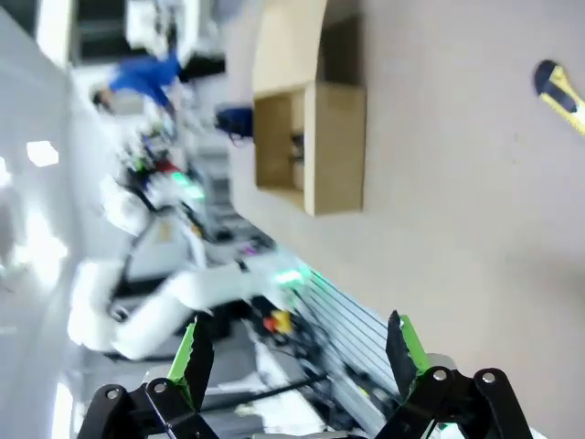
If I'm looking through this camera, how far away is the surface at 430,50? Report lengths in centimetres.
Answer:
The depth is 33.3 centimetres.
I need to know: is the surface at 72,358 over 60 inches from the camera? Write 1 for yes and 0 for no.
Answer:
1
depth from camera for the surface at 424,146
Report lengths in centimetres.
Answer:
The depth is 37.5 centimetres.
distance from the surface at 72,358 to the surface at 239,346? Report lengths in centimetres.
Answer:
226.2 centimetres
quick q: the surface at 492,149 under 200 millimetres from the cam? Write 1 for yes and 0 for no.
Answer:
0
